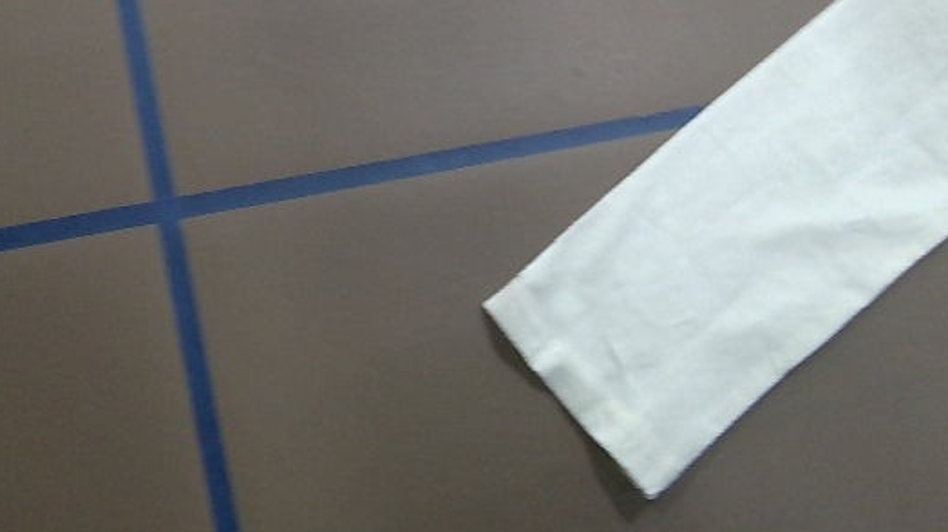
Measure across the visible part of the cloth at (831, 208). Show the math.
Actual span ≈ 12.8 cm
Endpoints: (727, 90), (893, 279)
Span in pixels = sqrt((893 - 727)^2 + (279 - 90)^2) = 252 px
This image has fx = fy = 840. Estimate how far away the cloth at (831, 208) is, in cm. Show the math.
Distance from the camera = focal length * actual span / span in pixels = 840 * 12.8 / 252 = 42.7 cm
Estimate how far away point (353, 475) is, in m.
0.36
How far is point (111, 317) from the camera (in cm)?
35.3
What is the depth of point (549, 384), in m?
0.38
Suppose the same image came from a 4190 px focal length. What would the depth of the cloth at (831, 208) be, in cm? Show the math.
Distance from the camera = focal length * actual span / span in pixels = 4190 * 12.8 / 252 = 212.8 cm
